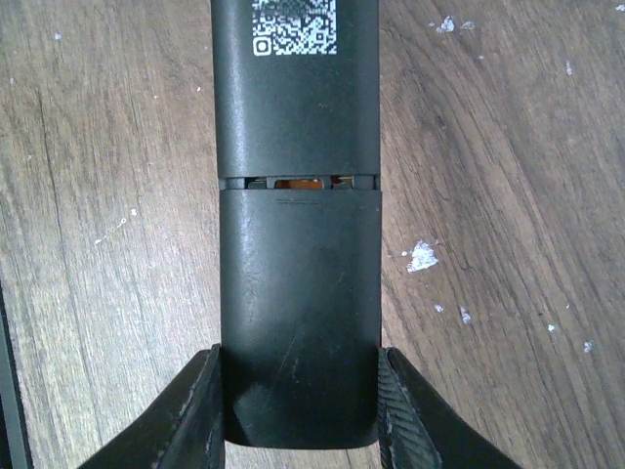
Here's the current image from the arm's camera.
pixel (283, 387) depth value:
86 mm
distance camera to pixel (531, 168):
245 mm
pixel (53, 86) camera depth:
256 mm
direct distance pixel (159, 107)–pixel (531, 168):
248 mm
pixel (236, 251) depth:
86 mm
